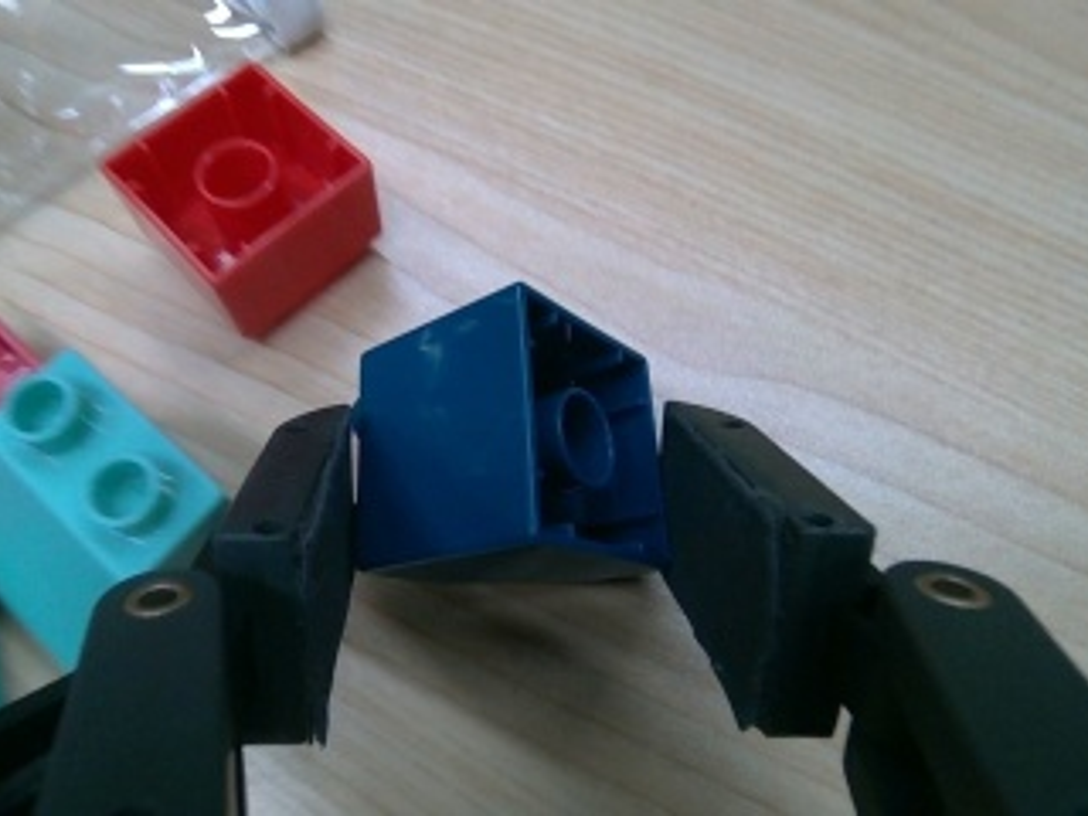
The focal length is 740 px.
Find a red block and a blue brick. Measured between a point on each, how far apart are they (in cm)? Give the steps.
Red block: at (243, 181), depth ≈ 12.2 cm
Blue brick: at (501, 409), depth ≈ 7.7 cm
Offset across the image ≈ 5.4 cm
Depth offset = 12.2 - 7.7 = 4.5 cm
Straight-line distance = √(offset across the image² + depth offset²) = √(5.4² + 4.5²) = 7.0 cm
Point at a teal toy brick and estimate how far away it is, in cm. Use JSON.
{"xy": [93, 501], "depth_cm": 8.9}
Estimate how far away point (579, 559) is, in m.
0.080
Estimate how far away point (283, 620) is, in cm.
6.7
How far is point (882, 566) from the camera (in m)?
0.113
